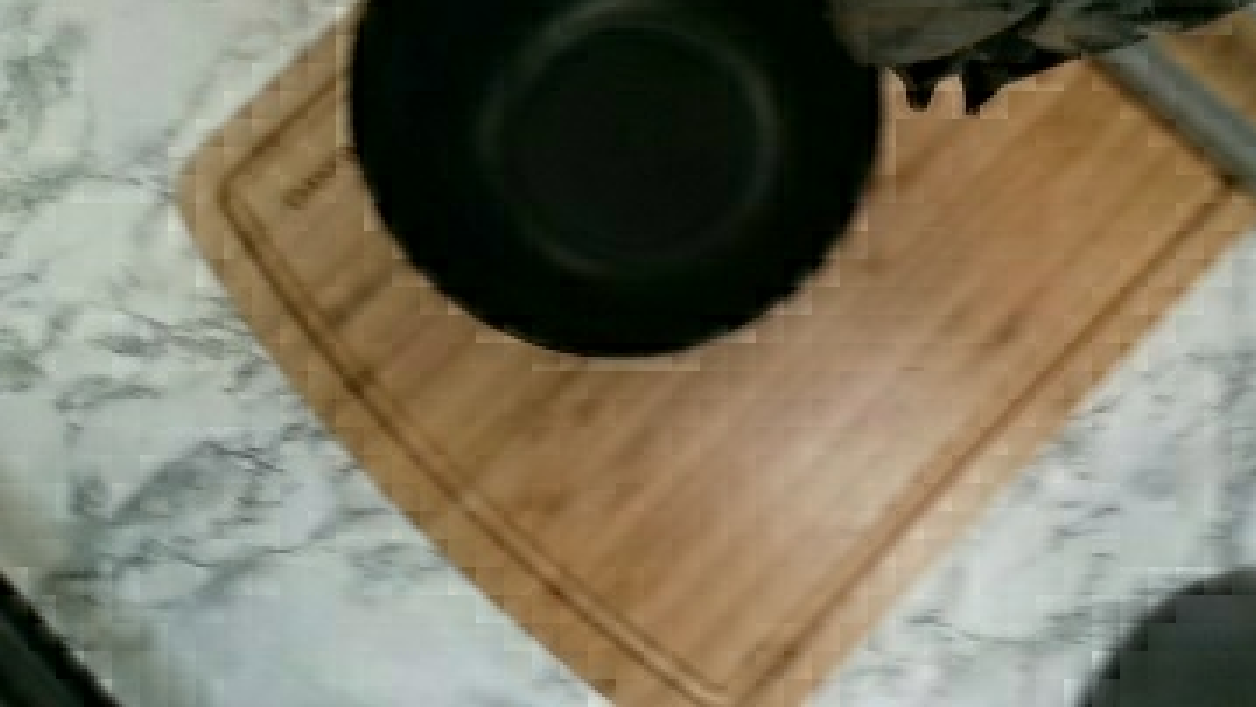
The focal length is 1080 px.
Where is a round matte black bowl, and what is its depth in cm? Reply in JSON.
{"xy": [614, 106], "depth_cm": 40.3}
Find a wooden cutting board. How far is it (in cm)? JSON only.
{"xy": [694, 505], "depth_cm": 38.6}
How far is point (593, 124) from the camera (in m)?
0.402
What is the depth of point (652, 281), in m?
0.391
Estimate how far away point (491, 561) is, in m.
0.384
